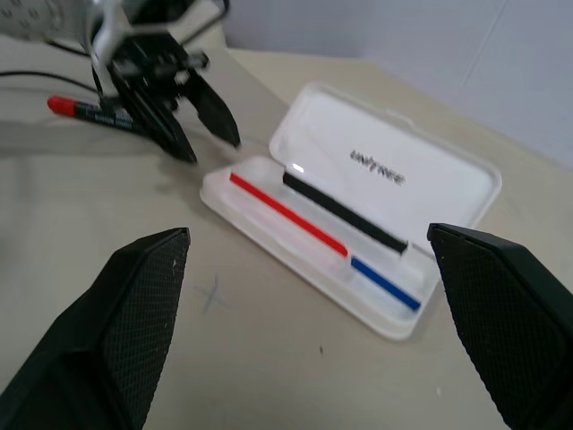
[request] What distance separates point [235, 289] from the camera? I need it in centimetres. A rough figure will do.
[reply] 23 centimetres, roughly.
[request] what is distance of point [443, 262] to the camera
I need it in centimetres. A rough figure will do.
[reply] Point [443, 262] sits about 9 centimetres away.
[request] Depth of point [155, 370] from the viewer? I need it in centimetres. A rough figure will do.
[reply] I'd say 7 centimetres.
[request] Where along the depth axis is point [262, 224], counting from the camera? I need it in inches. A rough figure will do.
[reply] The camera is 11 inches from point [262, 224].
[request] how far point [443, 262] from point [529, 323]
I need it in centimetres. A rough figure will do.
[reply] Looks like 3 centimetres.
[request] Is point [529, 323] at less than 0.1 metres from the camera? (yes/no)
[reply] Yes
